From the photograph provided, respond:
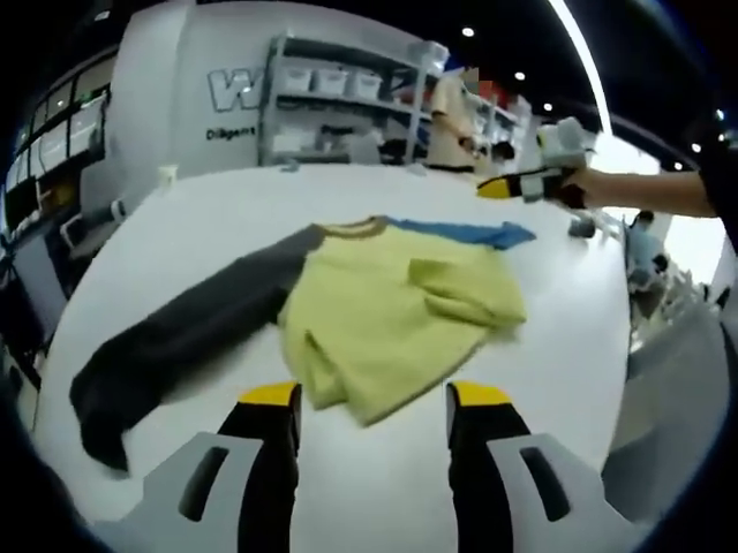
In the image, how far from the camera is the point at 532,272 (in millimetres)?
370

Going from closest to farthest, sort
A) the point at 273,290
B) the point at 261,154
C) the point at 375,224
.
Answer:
the point at 273,290 < the point at 375,224 < the point at 261,154

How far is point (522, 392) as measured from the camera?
0.168 metres

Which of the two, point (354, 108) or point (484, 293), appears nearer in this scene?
point (484, 293)

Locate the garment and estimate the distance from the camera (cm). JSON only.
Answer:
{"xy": [381, 317], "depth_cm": 22.7}

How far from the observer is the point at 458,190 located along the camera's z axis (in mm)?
887

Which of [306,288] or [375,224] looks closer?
[306,288]

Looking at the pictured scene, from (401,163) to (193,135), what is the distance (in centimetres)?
225.2

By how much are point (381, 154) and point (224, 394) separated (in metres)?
2.629

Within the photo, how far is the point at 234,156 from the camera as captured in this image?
200.6 cm

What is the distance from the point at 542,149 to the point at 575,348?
0.908 feet

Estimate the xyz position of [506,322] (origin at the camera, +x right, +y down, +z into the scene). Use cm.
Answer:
(13.5, 4.7, 22.1)

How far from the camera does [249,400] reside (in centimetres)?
8.1

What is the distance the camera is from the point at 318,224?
408 mm

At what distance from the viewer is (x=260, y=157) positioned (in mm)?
2170

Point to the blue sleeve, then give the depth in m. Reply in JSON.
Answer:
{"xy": [461, 234], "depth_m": 0.446}

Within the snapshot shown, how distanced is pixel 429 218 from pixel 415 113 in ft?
7.596

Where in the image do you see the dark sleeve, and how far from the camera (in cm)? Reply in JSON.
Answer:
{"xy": [173, 346], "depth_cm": 13.1}

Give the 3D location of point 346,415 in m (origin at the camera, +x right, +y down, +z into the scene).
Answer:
(-0.018, 0.093, 0.144)

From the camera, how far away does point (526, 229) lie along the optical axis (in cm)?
57.3
